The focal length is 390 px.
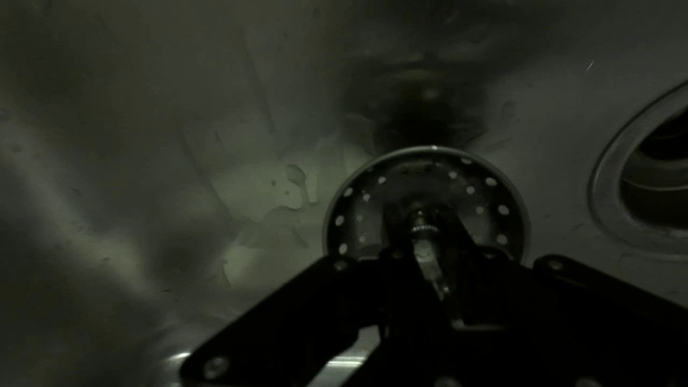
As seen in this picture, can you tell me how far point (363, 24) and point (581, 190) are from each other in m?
0.135

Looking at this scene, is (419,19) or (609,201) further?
(609,201)

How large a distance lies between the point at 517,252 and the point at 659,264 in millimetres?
116

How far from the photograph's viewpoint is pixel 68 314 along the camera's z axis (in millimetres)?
248

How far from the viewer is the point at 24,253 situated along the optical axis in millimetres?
227

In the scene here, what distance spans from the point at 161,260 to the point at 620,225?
0.276 metres

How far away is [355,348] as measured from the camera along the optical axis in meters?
0.272

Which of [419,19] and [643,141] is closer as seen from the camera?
[419,19]

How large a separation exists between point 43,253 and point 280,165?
0.515 ft

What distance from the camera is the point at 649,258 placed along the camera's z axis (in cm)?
22.4

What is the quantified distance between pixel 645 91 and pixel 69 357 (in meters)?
0.342

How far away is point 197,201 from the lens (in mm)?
235

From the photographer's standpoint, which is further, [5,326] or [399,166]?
[5,326]

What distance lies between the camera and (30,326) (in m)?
0.228

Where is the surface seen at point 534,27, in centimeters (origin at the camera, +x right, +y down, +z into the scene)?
(7.1, -6.4, 15.0)

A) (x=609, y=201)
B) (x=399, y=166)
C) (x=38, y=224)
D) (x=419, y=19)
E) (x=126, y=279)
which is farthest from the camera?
(x=126, y=279)

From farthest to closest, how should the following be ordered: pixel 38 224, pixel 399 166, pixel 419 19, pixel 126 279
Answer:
pixel 126 279, pixel 38 224, pixel 399 166, pixel 419 19

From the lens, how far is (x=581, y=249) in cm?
22.4

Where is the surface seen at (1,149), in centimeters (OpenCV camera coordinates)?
(-18.5, -2.4, 21.1)

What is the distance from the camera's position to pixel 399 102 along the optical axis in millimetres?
178

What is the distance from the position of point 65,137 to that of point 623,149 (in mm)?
284

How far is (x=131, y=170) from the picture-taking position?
0.740 ft

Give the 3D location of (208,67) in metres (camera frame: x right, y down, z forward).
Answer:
(-0.063, -0.058, 0.180)
